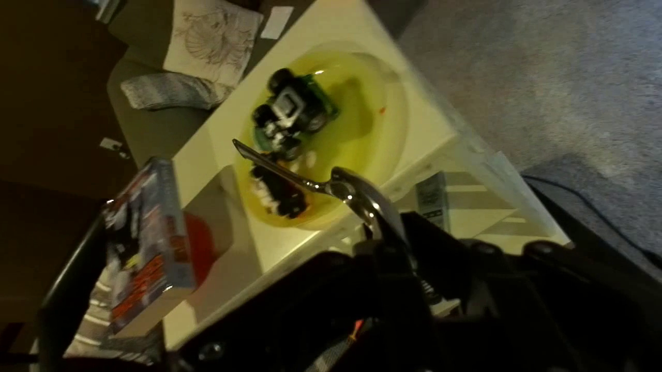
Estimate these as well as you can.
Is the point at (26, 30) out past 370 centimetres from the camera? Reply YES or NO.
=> NO.
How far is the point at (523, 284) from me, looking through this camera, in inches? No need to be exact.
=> The point at (523, 284) sits about 4 inches away.
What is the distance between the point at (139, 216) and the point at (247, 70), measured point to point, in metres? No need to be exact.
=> approx 1.69 metres
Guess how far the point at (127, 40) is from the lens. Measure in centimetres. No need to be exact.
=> Close to 194 centimetres.
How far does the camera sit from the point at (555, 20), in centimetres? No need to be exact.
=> 141 centimetres from the camera.
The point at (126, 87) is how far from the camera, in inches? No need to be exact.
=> That's 73 inches.
